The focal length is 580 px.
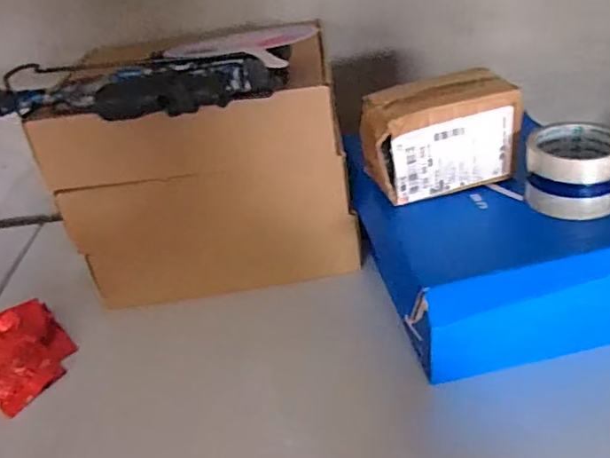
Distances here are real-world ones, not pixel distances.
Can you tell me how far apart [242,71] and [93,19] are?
360 mm

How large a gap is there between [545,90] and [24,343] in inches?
31.09

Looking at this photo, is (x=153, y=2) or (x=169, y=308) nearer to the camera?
(x=169, y=308)

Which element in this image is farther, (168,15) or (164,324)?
(168,15)

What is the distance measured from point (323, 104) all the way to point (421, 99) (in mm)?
99

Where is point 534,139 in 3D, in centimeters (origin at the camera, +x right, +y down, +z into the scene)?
(22.1, -8.6, 55.1)

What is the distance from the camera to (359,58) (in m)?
0.811

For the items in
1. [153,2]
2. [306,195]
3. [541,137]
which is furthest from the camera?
[153,2]

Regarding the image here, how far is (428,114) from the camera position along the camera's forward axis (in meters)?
0.557

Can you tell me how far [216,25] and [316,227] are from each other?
36.5 cm

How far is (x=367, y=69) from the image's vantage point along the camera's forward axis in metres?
0.817

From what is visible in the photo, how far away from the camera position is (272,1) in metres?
0.823

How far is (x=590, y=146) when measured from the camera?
566 mm

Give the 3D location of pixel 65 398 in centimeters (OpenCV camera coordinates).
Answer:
(-24.8, 17.5, 60.5)

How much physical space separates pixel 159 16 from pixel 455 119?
483mm

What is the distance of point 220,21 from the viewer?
0.838 metres

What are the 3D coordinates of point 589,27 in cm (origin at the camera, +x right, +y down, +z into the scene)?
(41.2, -29.1, 82.5)

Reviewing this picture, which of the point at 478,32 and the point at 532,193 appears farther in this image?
the point at 478,32

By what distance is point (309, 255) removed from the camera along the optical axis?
0.701 metres

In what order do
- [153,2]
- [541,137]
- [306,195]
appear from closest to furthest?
[541,137] < [306,195] < [153,2]

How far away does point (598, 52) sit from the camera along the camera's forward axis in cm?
84.0

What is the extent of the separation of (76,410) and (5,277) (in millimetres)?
314

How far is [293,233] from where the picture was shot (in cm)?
68.7
